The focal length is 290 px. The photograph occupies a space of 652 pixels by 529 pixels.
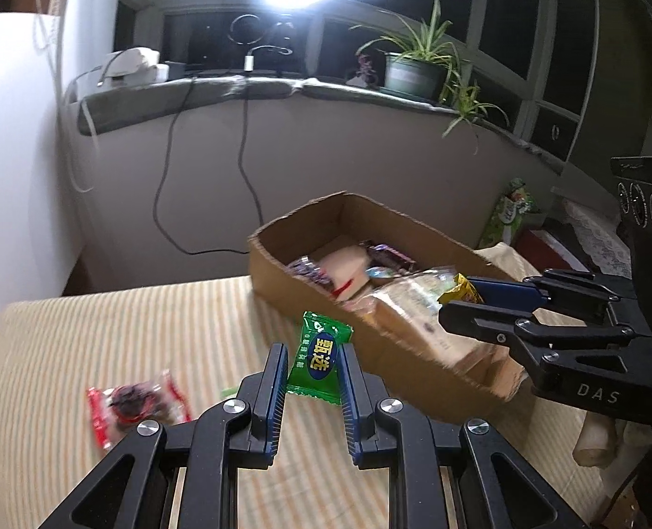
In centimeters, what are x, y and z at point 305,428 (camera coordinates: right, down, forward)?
(-1.4, 11.8, 18.3)

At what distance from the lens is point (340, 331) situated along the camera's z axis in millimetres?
128

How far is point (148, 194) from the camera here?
1.529 ft

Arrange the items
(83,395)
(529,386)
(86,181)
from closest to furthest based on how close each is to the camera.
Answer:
(83,395) < (529,386) < (86,181)

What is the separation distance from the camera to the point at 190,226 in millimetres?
542

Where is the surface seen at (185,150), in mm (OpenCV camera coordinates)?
(-254, -213, 448)

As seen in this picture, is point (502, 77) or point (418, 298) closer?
point (418, 298)

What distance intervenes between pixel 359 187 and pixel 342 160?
8.5 centimetres

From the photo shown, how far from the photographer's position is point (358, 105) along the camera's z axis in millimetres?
515

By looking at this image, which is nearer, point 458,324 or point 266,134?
point 458,324

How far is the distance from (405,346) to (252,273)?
0.157m

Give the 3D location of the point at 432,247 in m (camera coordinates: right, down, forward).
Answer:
(0.125, -0.021, 0.320)

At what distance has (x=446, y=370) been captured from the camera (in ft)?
0.547

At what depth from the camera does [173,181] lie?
0.472 meters

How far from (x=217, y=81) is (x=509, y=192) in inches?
34.74

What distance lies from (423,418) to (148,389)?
0.173 meters

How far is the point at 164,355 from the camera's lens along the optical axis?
204 mm

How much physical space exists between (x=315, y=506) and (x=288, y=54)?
73.0 centimetres

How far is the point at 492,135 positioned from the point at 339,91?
478mm

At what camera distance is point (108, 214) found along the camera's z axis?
1.484ft

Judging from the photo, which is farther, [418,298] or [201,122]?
[201,122]

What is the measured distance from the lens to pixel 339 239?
1.219 feet

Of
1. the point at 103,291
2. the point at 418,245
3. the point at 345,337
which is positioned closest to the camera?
the point at 345,337
